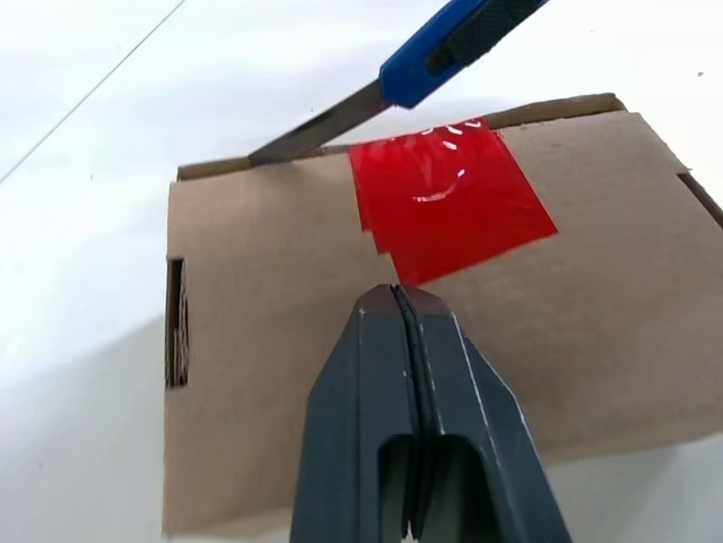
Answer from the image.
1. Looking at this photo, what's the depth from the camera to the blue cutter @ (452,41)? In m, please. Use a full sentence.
The distance between the lens and the blue cutter @ (452,41) is 0.105 m.
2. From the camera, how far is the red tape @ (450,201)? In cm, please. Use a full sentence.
Measured from the camera, the red tape @ (450,201) is 12.4 cm away.
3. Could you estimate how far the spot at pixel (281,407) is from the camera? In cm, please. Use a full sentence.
Seen from the camera, the spot at pixel (281,407) lies at a depth of 9.0 cm.
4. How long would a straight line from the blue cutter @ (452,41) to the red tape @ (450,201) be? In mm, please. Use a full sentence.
A straight line from the blue cutter @ (452,41) to the red tape @ (450,201) would be 40 mm long.
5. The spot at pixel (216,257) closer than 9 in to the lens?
yep
